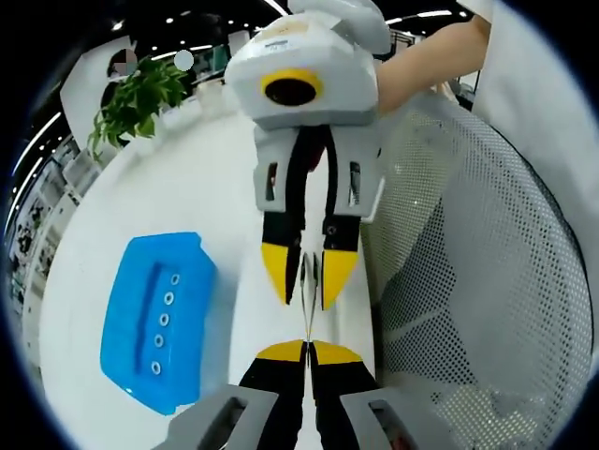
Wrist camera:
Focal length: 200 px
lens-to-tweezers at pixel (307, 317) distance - 17 centimetres.
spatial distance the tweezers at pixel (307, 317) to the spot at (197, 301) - 10 centimetres.
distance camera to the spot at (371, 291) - 20 centimetres.
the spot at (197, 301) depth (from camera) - 16 centimetres.
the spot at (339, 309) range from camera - 17 centimetres.
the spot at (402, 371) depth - 14 centimetres.
